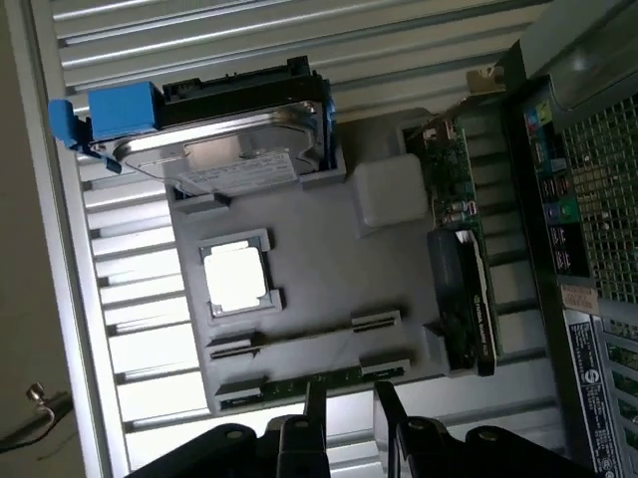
[request] How far apart, point to point, are the grey parts tray near (329,279) and the square processor near (236,277), in cm? No need to be exact.
[reply] 7
[request] Straight-line distance, the silver hard drive near (234,150) to the upright green card near (460,289), in cm? No need to be exact.
[reply] 15
[request] Now find how far pixel (620,337) is from pixel (102,318). Give it in cm. No need to be exact.
[reply] 39
[request] Taking 20 centimeters as the threshold, is the grey parts tray near (329,279) beyond it from the camera? Answer yes or no.
[reply] yes
